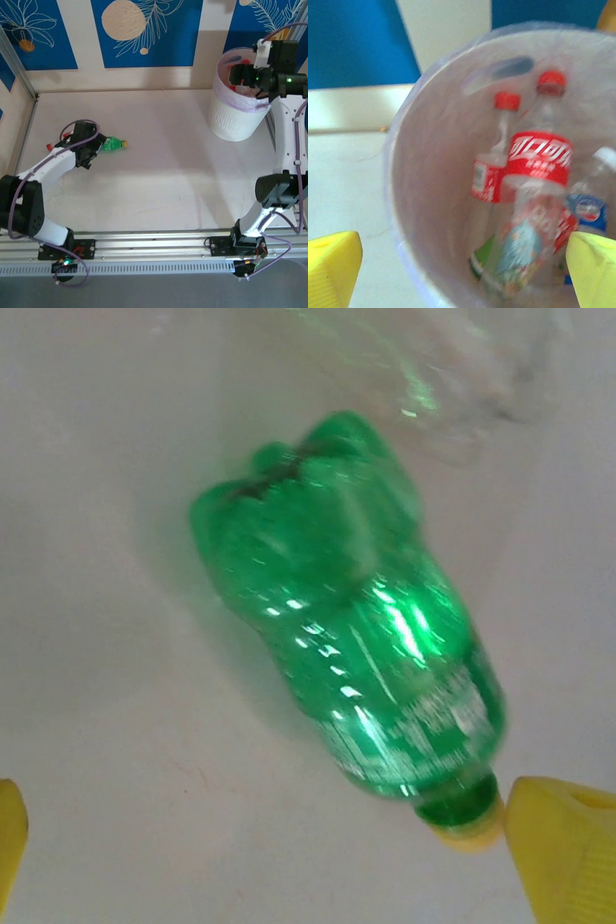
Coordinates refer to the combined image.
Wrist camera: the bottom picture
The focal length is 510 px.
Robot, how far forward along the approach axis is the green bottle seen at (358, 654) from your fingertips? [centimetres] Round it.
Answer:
4
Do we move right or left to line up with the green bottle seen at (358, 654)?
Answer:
right
